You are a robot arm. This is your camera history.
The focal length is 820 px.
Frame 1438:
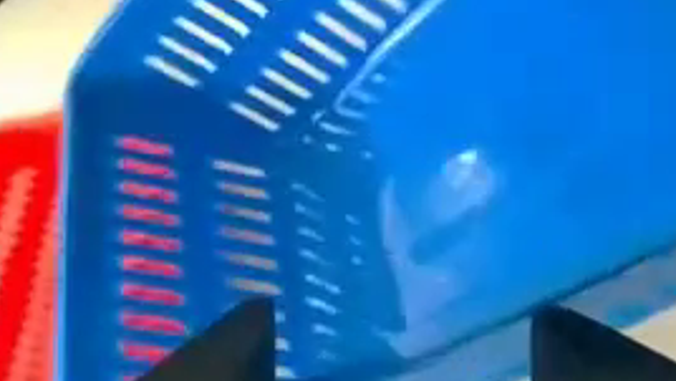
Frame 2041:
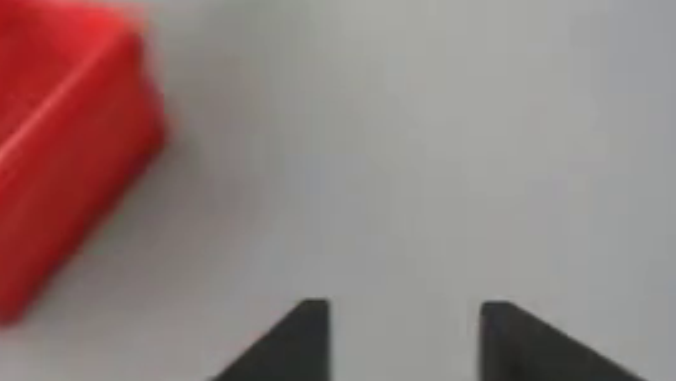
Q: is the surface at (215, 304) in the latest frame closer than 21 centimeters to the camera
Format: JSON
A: {"result": false}
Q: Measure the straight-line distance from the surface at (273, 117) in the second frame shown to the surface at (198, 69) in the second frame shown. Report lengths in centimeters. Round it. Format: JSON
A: {"result_cm": 6}
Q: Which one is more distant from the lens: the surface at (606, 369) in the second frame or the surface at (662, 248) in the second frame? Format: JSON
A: {"result": "surface at (662, 248) in the second frame"}
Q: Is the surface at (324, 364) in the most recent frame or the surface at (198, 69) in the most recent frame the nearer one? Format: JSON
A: {"result": "surface at (324, 364) in the most recent frame"}
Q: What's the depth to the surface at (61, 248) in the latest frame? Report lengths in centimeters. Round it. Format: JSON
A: {"result_cm": 37}
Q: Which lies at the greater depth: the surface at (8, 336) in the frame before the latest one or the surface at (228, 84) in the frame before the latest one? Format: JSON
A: {"result": "surface at (8, 336) in the frame before the latest one"}
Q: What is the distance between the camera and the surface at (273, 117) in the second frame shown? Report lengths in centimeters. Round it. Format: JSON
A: {"result_cm": 38}
